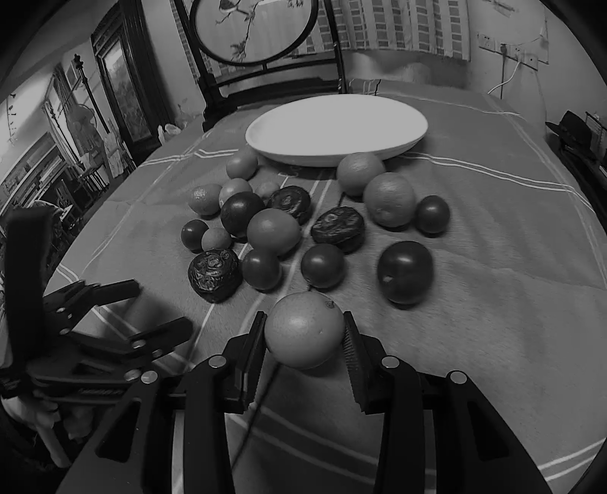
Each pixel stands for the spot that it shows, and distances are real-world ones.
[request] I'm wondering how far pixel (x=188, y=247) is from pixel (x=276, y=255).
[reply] 9.3 centimeters.
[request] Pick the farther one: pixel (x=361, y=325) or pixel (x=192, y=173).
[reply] Pixel (x=192, y=173).
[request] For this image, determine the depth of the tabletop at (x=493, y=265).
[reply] 13.9 centimeters.
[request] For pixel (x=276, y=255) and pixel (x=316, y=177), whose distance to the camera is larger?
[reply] Pixel (x=316, y=177).
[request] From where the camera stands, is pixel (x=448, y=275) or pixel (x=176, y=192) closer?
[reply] Pixel (x=448, y=275).
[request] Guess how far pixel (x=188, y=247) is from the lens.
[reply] 20.4 centimeters.
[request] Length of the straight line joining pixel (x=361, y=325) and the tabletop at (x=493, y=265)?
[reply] 11.9 centimeters.
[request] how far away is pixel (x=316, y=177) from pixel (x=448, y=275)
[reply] 16.9 centimeters.
